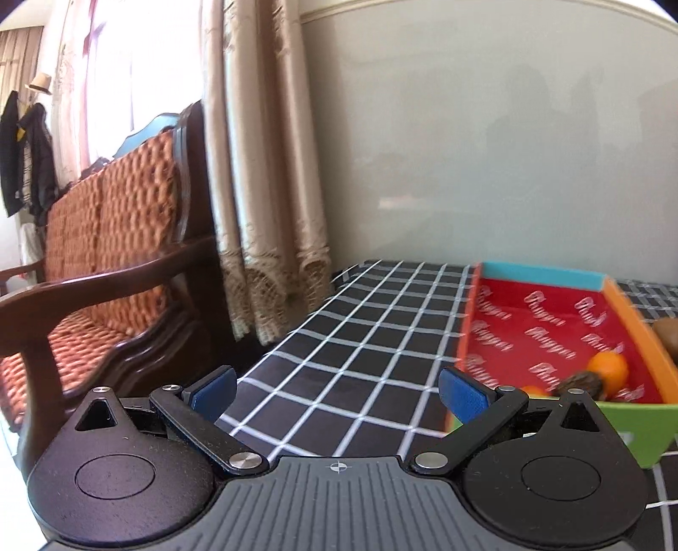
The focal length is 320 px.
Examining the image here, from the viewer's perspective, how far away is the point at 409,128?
0.51 metres

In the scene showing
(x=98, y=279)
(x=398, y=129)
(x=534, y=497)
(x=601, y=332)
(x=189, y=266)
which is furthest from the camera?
(x=189, y=266)

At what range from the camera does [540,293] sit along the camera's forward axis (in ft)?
1.05

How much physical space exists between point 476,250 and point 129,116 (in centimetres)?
135.8

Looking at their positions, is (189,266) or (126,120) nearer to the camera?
(189,266)

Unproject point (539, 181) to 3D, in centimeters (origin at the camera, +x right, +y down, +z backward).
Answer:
(34.1, -18.9, -43.7)

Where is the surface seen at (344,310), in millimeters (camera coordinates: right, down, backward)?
(7, 23, -388)

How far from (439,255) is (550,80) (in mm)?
401

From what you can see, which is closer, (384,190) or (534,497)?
(534,497)

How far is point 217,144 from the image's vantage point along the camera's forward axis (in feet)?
1.60

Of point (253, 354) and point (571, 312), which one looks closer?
point (571, 312)

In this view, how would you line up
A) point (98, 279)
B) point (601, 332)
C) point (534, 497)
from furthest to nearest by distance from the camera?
point (98, 279) > point (601, 332) > point (534, 497)

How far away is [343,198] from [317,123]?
169mm

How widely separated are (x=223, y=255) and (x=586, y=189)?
66.4 centimetres

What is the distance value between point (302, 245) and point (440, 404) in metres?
0.43

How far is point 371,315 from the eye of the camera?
1.212 feet

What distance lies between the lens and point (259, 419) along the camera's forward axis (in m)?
0.22

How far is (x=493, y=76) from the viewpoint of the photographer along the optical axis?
1.320 ft

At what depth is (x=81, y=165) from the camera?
1.16m

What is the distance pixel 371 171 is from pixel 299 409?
1.551 ft

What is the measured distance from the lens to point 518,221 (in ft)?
1.57

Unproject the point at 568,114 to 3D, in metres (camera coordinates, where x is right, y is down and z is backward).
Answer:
(0.389, -0.302, -0.366)

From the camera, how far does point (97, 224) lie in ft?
2.65
